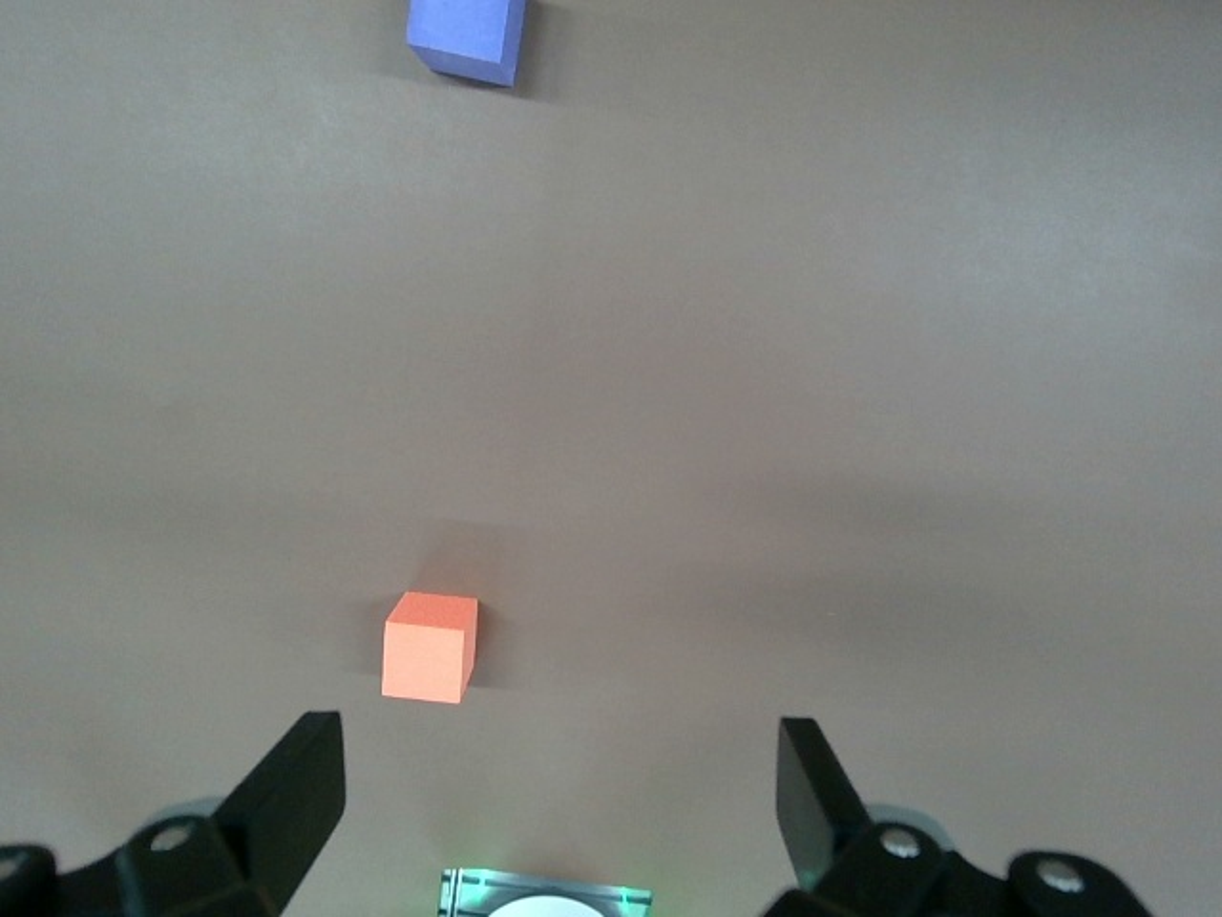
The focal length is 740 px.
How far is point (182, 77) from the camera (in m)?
0.512
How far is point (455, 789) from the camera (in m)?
0.660
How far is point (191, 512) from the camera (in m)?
0.592
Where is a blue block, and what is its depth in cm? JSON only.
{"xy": [468, 39], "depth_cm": 45.4}
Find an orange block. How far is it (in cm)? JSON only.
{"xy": [430, 629], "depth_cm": 55.8}
